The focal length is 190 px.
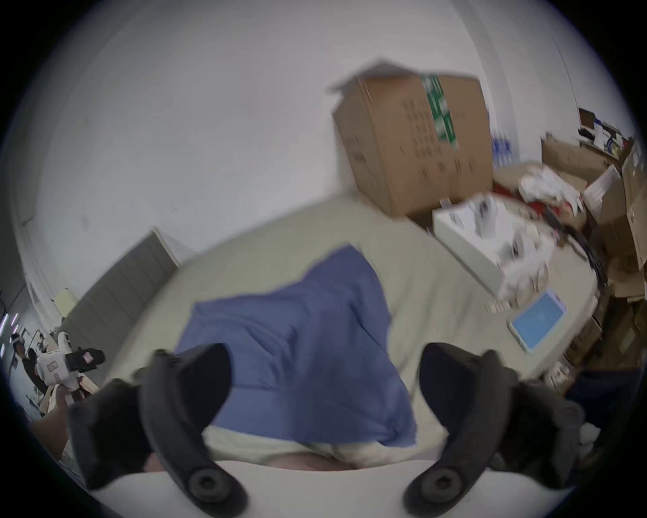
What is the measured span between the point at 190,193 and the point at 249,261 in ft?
2.63

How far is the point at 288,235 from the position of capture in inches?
33.86

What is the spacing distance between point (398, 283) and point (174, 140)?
1503 mm

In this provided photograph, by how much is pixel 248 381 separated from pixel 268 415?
8.7 centimetres

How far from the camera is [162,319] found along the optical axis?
0.65 m

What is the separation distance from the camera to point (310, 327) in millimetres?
387

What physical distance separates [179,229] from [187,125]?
0.76m

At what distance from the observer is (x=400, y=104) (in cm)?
43.7

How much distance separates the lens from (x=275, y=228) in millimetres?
1030

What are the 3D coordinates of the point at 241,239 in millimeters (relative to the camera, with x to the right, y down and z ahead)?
(-505, -119, 1102)

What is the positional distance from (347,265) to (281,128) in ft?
3.12

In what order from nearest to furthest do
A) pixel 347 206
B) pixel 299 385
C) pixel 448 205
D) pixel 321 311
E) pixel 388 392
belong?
pixel 388 392 → pixel 299 385 → pixel 321 311 → pixel 448 205 → pixel 347 206

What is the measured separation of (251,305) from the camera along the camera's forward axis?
48.8 centimetres

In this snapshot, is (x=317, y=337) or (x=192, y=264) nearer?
(x=317, y=337)

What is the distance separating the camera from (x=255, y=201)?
1.15 meters

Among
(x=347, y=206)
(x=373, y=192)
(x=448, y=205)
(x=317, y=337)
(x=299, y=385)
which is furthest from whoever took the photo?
(x=347, y=206)

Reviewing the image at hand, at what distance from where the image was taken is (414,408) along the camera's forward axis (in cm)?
19.4

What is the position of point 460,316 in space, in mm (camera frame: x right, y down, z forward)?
(250, 104, 279)

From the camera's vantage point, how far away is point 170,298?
80.1 centimetres

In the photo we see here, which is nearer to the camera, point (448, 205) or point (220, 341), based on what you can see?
point (220, 341)

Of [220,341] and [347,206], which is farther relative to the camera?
[347,206]

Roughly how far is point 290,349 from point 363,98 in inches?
27.50

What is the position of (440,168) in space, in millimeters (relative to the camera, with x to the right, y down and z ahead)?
(417, -322, 549)
